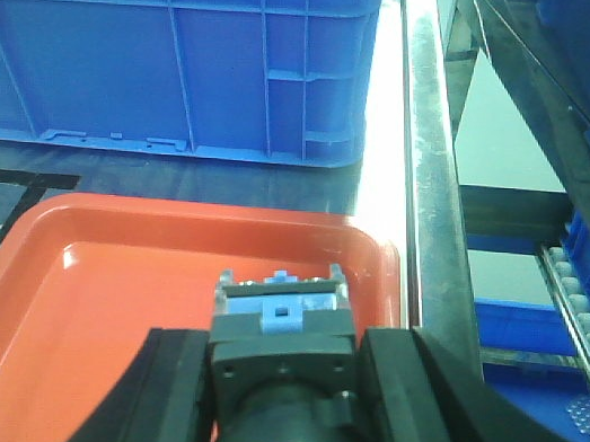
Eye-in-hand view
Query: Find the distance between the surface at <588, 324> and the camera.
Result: 73.5 centimetres
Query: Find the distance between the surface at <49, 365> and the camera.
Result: 33.7 centimetres
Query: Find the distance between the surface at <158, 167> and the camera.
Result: 46.8 centimetres
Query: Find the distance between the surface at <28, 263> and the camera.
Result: 37.2 centimetres
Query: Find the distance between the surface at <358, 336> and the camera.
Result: 33.7 centimetres
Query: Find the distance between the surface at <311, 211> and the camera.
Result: 43.1 centimetres
